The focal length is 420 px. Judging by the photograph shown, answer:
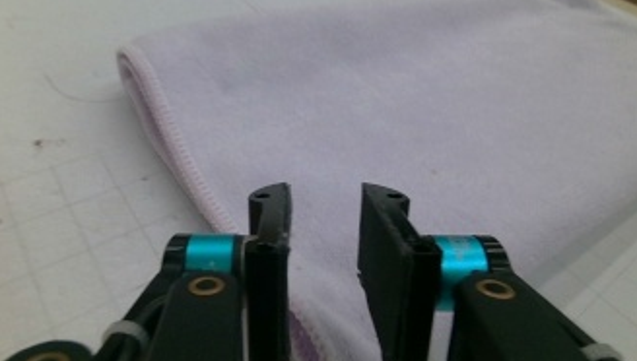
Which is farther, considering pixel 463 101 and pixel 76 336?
pixel 463 101

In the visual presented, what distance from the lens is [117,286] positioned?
13.5 centimetres

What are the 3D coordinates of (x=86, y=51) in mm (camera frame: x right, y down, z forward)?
(-130, -73, 227)

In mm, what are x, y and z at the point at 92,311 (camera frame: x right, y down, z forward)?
(-73, 42, 128)

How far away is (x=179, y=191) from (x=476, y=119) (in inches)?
6.29

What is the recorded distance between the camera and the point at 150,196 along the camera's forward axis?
16.4cm

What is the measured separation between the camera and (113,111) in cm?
19.6

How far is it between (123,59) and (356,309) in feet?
0.504

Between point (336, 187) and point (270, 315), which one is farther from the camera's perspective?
point (336, 187)

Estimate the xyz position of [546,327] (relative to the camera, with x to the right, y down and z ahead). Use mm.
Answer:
(32, 21, 62)

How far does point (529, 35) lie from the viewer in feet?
1.006

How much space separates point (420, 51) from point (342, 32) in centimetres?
5.1

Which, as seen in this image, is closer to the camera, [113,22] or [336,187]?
[336,187]

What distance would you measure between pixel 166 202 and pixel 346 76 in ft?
0.403

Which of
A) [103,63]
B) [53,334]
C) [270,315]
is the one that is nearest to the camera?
[270,315]

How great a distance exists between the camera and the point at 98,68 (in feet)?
0.715

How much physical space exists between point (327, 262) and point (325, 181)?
0.045 meters

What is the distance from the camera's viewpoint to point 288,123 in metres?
0.201

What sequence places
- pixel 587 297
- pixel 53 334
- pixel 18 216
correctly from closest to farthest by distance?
pixel 53 334, pixel 18 216, pixel 587 297

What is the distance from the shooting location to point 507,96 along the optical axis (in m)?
0.254

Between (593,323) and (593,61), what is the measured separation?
204 mm

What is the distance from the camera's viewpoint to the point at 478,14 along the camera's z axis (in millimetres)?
307

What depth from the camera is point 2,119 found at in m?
0.179
